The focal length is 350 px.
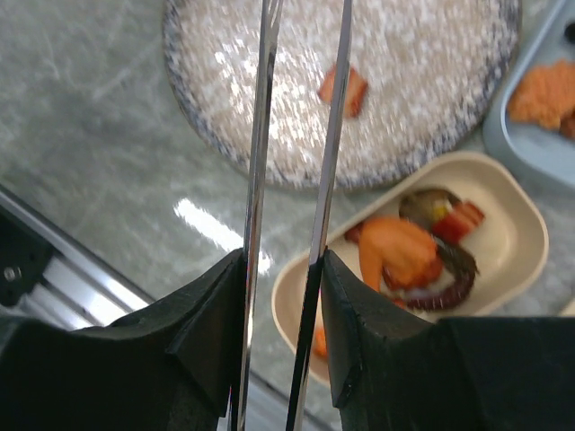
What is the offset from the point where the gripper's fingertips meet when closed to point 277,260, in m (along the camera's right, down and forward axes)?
(-0.009, 0.021, 0.147)

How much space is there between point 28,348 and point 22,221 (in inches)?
14.75

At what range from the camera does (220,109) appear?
0.294 m

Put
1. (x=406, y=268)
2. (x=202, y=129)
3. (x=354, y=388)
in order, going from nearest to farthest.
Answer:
1. (x=354, y=388)
2. (x=406, y=268)
3. (x=202, y=129)

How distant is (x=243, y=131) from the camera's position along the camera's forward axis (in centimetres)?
29.2

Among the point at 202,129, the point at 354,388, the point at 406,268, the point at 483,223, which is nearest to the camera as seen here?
the point at 354,388

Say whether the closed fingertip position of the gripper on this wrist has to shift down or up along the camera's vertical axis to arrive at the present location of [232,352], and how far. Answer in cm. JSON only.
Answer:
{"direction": "down", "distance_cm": 2.7}

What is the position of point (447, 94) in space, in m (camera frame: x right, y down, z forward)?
(0.118, -0.091, 0.270)

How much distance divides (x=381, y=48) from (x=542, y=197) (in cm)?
17.0

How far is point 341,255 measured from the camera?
0.279 m

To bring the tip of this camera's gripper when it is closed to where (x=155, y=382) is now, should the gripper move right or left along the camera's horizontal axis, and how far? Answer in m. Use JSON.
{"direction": "left", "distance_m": 0.017}

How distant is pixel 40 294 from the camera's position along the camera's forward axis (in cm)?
32.7

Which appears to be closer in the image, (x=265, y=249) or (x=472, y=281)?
(x=472, y=281)

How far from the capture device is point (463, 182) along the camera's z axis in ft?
0.865

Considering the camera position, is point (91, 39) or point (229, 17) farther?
point (91, 39)

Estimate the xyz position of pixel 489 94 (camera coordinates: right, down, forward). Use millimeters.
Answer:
(142, -87, 255)

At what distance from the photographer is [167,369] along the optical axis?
6.0 cm

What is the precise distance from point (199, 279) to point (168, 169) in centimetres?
22.9

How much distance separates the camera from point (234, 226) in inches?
11.90

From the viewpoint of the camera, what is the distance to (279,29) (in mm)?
291

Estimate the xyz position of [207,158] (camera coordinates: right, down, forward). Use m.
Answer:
(-0.075, -0.048, 0.307)

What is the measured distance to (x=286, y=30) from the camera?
29.0 cm

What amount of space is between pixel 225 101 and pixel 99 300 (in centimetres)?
21.0

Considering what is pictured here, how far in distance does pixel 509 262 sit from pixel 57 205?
389 mm

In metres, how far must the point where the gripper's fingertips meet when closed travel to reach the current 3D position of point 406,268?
0.120

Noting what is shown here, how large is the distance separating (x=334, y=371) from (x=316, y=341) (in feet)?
0.611

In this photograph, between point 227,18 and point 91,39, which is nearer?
point 227,18
